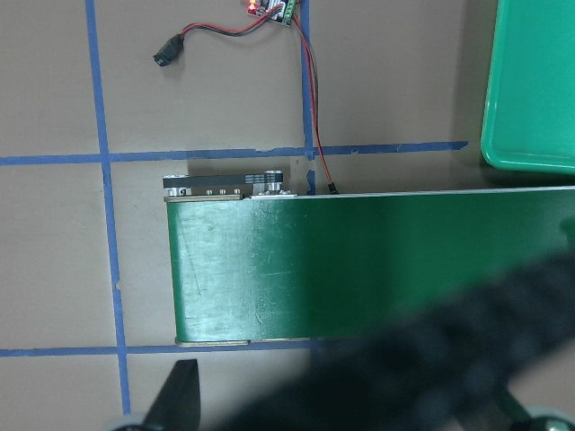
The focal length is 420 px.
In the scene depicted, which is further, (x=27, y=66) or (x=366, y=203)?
(x=27, y=66)

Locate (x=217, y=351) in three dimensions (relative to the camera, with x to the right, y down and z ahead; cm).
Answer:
(-9.0, 16.8, 52.1)

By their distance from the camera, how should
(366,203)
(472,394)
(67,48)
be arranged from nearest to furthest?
(472,394) < (366,203) < (67,48)

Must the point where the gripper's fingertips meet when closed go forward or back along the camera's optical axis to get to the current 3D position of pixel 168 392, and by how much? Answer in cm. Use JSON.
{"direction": "back", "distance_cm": 3.8}

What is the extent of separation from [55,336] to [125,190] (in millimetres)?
206

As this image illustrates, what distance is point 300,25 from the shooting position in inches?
18.39

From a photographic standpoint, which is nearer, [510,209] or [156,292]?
[510,209]

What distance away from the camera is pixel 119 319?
0.515 metres

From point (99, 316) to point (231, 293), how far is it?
0.194 meters

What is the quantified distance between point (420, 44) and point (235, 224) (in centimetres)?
29.1

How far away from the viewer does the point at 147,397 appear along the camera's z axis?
0.530 m

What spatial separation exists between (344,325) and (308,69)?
28.7 centimetres

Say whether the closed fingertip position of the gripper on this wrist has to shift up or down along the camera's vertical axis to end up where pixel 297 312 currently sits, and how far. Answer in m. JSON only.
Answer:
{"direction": "down", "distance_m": 0.044}

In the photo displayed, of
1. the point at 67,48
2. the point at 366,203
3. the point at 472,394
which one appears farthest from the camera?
the point at 67,48

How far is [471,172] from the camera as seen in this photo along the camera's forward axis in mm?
492

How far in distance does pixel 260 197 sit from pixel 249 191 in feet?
0.089

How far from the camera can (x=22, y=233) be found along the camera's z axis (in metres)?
0.500

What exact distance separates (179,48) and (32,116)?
7.44 inches

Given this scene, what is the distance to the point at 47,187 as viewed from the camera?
49.2 centimetres

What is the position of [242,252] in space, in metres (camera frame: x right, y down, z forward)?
(-0.050, 0.037, 0.433)

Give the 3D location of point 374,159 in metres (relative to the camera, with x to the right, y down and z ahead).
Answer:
(0.099, -0.068, 0.489)

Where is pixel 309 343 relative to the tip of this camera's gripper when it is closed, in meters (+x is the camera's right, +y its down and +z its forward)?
(0.012, 0.099, 0.357)

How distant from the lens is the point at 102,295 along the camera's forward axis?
0.511m

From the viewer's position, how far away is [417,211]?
0.427 metres

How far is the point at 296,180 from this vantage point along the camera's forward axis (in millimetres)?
492

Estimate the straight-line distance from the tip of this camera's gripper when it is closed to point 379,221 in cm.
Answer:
28.5

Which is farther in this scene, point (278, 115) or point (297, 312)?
point (278, 115)
